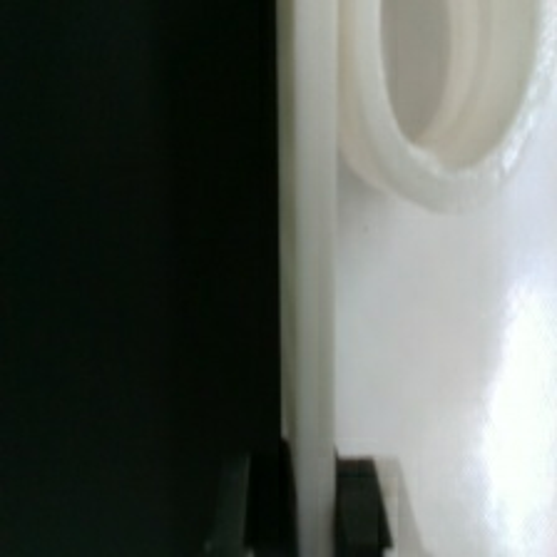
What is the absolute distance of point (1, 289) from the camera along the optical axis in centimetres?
11.5
